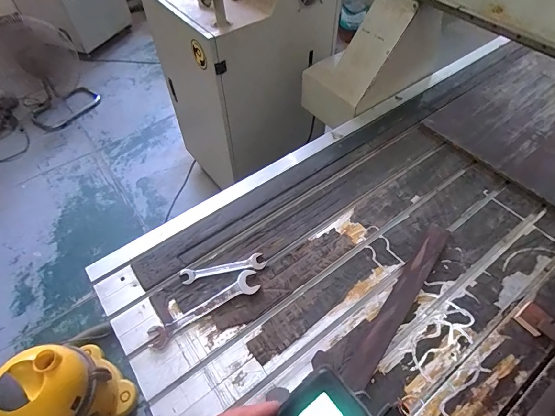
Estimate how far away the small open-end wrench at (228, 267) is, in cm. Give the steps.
Opposite edges: (182, 281), (267, 262)
Real size across the view ≈ 20.0 cm
Size in the image = √((267 − 182)² + (281 − 262)²) = 87 px
Focal length ≈ 350 px
Distance from the camera = focal length × real size ÷ size in the image = 350 × 20.0 ÷ 87 = 80.5 cm
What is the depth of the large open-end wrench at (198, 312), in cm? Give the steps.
Opposite edges: (149, 337), (256, 272)
Real size across the view ≈ 26.7 cm
Size in the image = √((256 − 149)² + (337 − 272)²) = 125 px
Distance from the camera = focal length × real size ÷ size in the image = 350 × 26.7 ÷ 125 = 74.8 cm
